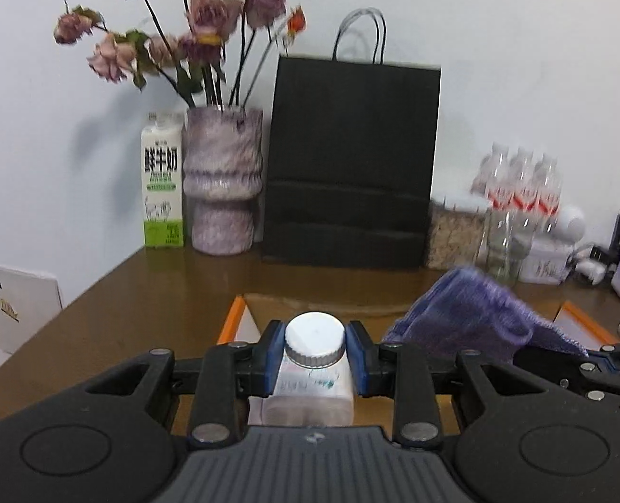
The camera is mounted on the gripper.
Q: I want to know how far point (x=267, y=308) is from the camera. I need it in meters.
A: I'd estimate 0.298 m.
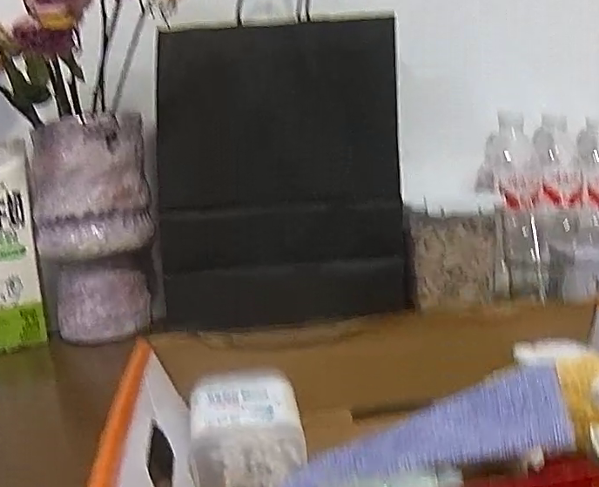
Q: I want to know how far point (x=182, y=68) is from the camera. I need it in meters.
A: I'd estimate 0.659 m.
